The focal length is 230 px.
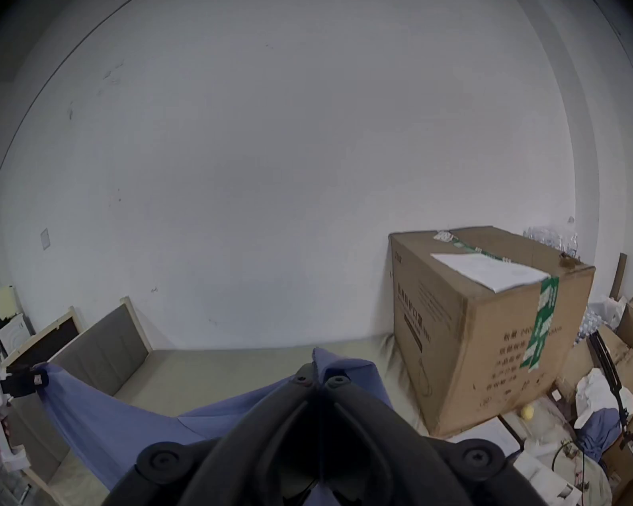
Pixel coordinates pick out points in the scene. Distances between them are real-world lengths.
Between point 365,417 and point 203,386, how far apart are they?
42.72 inches

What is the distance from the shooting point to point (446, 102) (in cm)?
76.5

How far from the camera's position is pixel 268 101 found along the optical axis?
2.679 feet

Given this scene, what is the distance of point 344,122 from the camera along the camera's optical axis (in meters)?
0.832

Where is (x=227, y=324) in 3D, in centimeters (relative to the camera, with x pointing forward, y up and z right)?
(108.5, -36.5, -47.0)

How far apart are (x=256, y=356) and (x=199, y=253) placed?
0.580 m

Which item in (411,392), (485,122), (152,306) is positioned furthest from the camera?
(152,306)

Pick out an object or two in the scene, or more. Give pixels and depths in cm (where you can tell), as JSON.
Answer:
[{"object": "large cardboard box", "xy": [483, 330], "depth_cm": 36.7}, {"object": "shirt", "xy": [135, 416]}]

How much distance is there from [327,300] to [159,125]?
121.4cm

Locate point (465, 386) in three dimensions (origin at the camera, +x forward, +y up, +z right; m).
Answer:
(0.409, -0.318, 0.368)

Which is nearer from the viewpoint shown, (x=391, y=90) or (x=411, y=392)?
(x=411, y=392)

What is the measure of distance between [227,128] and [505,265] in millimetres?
1109

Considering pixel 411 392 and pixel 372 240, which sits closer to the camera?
pixel 411 392

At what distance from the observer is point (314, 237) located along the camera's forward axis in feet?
3.163

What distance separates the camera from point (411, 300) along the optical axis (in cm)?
72.6

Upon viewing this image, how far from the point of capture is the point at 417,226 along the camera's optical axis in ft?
3.056

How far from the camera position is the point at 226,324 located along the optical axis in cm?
108.5

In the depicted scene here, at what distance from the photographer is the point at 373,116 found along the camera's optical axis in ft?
2.685
